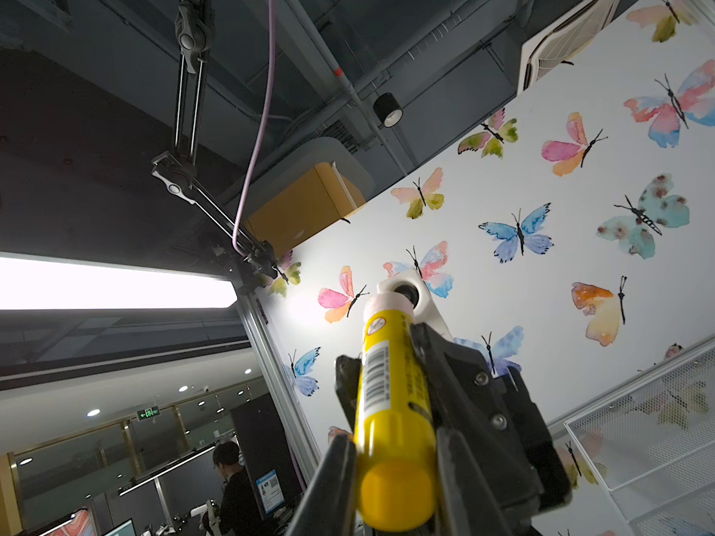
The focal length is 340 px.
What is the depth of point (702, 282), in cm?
57.6
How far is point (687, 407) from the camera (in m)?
0.549
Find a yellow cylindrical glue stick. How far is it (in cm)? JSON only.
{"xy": [393, 431], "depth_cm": 9.4}
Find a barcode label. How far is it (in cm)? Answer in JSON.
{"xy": [376, 384], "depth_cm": 11.2}
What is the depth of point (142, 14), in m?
1.669
